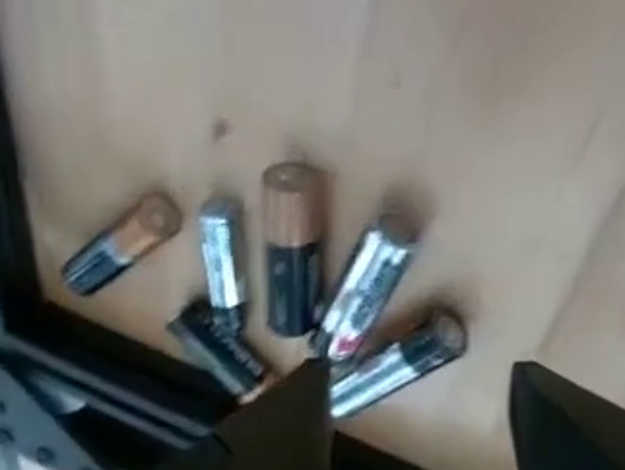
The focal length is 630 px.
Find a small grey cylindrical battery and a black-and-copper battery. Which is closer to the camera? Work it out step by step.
Small grey cylindrical battery: pixel (379, 263), depth ≈ 14.9 cm
Black-and-copper battery: pixel (150, 224), depth ≈ 17.5 cm
Comparison: 14.9 < 17.5
Answer: small grey cylindrical battery
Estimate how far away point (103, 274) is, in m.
0.188
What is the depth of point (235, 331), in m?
0.188
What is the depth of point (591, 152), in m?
0.128
